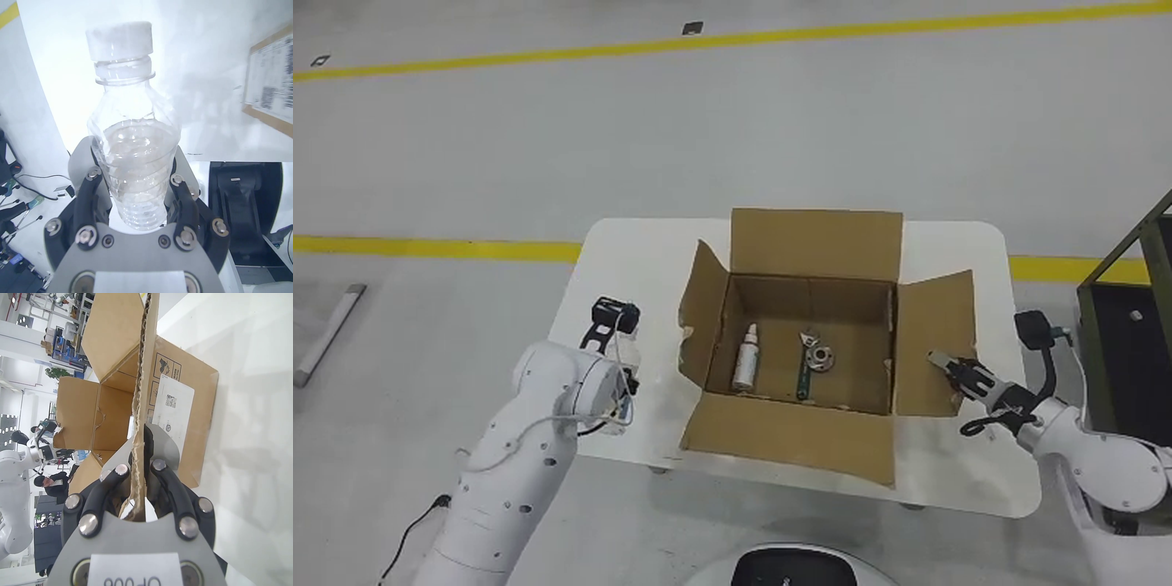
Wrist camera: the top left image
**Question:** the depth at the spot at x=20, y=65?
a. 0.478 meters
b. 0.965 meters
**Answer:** b

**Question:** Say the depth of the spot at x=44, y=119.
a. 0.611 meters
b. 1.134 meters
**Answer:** b

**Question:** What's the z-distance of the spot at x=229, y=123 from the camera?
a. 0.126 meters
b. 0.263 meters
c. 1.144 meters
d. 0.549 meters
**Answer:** b

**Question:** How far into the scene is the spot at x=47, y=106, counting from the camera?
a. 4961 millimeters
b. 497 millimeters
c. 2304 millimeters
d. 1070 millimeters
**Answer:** d

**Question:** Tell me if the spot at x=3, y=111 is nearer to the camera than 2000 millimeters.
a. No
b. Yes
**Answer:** b

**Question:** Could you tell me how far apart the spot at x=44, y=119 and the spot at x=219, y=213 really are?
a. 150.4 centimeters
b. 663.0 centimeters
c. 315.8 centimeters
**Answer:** a

